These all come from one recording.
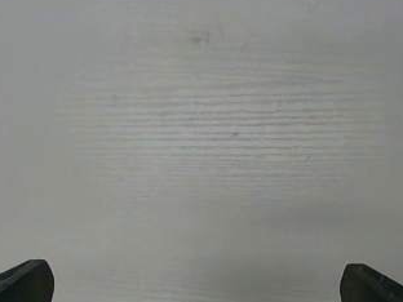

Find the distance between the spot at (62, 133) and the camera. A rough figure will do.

~0.32 m

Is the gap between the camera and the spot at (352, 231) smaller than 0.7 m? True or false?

true

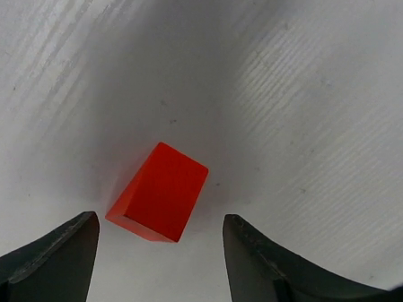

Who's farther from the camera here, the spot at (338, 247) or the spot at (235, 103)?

the spot at (338, 247)

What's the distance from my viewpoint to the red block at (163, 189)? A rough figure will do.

~0.13 m

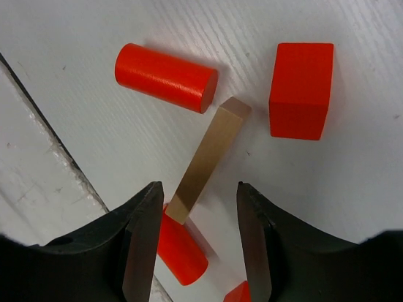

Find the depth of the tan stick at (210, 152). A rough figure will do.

~0.15 m

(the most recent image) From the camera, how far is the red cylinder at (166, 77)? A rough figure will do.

~0.14 m

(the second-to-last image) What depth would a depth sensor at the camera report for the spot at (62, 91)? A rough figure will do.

~0.13 m

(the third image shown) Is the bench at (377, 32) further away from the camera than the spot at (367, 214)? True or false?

false

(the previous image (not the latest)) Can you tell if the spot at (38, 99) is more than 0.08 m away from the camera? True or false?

true

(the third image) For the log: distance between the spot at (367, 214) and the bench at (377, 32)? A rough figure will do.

~0.09 m

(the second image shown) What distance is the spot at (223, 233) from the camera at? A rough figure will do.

~0.16 m

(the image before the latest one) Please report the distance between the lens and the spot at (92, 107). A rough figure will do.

~0.13 m

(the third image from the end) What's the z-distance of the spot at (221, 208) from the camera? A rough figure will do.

~0.30 m

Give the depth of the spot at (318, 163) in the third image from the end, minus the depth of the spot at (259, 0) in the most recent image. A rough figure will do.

0.16 m

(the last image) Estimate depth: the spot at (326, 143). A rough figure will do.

~0.15 m

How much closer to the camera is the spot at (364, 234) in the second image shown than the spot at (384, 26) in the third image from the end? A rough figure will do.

0.12 m

